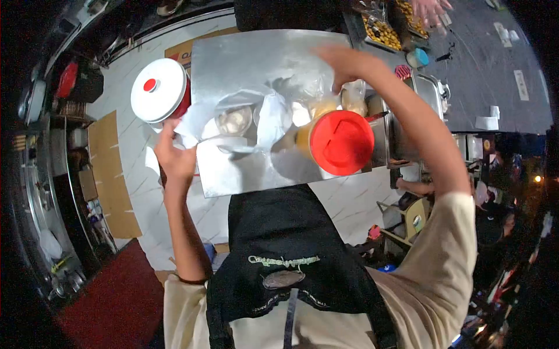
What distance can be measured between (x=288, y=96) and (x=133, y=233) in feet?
6.363

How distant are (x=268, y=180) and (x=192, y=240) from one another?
15.37 inches

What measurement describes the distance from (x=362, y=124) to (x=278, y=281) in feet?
1.221

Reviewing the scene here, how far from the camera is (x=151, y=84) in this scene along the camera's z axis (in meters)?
0.455

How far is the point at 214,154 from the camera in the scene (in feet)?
2.011

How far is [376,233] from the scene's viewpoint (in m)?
1.804

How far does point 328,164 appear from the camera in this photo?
0.426 meters

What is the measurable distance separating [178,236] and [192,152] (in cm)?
16.1

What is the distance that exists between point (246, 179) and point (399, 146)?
581mm

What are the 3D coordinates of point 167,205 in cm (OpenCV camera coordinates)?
(-21.7, 6.4, 27.2)

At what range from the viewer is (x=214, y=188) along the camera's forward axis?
24.01 inches

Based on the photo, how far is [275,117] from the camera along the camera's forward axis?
1.524 feet

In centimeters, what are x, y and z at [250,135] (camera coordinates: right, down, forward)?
(-12.1, -12.1, 59.9)

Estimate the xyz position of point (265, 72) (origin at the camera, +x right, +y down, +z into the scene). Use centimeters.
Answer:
(-7.5, -36.1, 58.7)

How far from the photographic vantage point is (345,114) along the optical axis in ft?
1.266

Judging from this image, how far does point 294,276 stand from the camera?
0.712 ft

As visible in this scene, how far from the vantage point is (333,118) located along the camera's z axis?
0.388 metres
